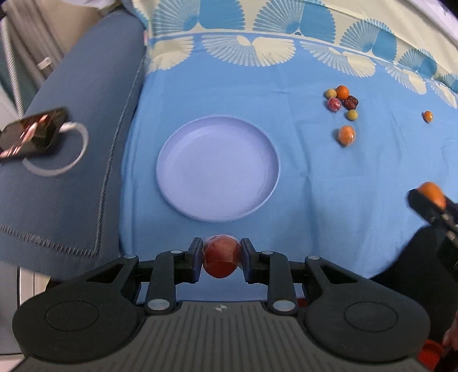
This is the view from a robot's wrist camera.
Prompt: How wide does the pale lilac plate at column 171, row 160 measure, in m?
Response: 0.204m

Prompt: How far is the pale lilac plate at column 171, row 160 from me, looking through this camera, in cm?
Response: 35.8cm

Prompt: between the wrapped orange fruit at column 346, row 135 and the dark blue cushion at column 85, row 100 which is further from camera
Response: The wrapped orange fruit

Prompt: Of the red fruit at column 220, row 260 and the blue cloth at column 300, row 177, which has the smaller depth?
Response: The red fruit

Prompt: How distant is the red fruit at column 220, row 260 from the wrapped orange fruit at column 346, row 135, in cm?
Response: 36.6cm

